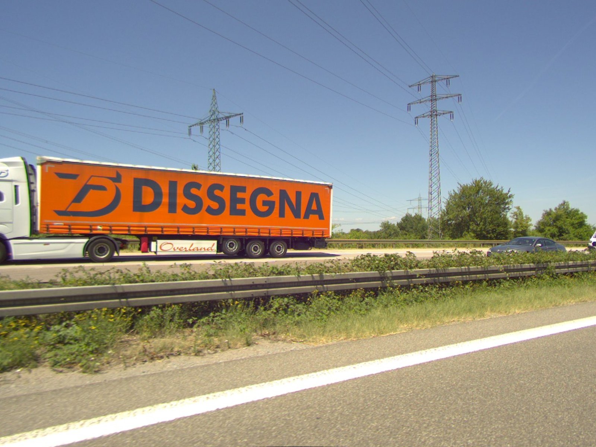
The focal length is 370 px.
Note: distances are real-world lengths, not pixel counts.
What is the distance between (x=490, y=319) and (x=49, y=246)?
15413 millimetres

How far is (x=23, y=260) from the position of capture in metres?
14.4

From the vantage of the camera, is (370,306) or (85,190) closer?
(370,306)

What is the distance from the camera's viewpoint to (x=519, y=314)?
257 inches

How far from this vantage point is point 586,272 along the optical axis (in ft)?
35.6

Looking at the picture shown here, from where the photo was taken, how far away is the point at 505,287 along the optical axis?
842 cm

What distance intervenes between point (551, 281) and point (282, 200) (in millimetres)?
12627

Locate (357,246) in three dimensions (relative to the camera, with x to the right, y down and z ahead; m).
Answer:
(4.70, 1.74, 28.75)

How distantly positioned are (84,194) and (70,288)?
12849 millimetres

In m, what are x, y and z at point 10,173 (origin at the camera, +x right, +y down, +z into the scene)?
(-10.94, -1.84, 14.06)

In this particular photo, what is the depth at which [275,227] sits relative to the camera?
19.2 m

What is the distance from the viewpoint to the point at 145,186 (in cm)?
1607

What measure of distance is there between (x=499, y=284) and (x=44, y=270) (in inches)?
520

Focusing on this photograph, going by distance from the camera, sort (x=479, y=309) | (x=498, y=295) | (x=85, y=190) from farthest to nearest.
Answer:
1. (x=85, y=190)
2. (x=498, y=295)
3. (x=479, y=309)

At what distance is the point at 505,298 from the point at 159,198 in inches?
547

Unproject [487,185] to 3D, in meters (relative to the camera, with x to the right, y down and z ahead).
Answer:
(23.48, -4.51, 45.28)

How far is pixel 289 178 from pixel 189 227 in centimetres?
583

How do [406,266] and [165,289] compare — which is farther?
[406,266]

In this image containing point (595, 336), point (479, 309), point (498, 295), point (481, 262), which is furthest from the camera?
point (481, 262)

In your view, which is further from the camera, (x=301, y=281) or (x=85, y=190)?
(x=85, y=190)

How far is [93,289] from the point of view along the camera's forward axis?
4756 millimetres

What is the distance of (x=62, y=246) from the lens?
15.2 meters

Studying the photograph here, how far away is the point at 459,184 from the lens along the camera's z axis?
4649 cm
